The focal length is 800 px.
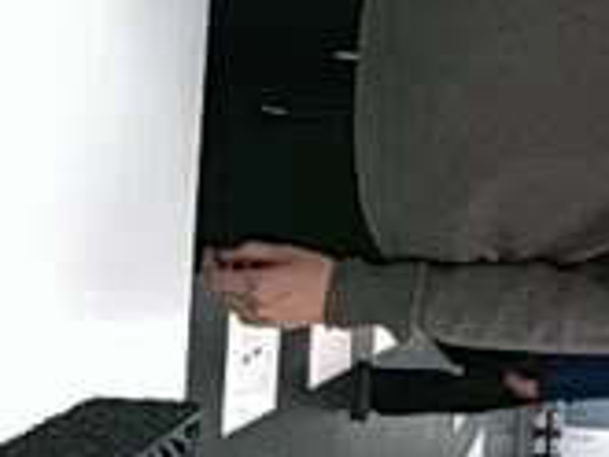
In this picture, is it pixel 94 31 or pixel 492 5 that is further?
pixel 492 5

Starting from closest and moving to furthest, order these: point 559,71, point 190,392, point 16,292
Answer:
point 16,292
point 559,71
point 190,392

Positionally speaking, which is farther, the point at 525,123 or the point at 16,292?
the point at 525,123

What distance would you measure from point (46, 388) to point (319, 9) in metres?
0.392

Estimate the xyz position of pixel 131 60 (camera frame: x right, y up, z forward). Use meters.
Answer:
(-0.112, 0.114, 0.572)

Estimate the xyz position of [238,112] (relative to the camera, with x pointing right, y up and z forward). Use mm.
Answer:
(-57, 106, 756)

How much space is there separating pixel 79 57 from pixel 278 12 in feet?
0.852

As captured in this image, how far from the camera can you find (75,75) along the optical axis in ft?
1.702

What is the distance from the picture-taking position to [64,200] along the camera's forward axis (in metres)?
0.519

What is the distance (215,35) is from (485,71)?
25.5 centimetres

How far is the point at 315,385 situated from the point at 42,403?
285.5cm

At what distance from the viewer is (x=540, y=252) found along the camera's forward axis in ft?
2.394

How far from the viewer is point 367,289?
2.482 feet

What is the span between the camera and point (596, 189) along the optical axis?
2.184ft

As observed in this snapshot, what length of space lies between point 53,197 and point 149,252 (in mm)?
115

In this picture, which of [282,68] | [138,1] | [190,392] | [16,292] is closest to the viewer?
[16,292]

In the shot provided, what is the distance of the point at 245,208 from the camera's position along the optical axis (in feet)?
2.559

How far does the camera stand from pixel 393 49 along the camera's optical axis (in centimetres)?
69.8

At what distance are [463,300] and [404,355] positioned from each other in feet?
13.608

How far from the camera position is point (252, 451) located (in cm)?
277.8

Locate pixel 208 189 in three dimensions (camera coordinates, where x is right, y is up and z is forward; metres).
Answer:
(-0.084, 0.037, 0.785)

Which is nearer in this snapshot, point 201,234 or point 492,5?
point 492,5

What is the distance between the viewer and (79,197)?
1.751 ft
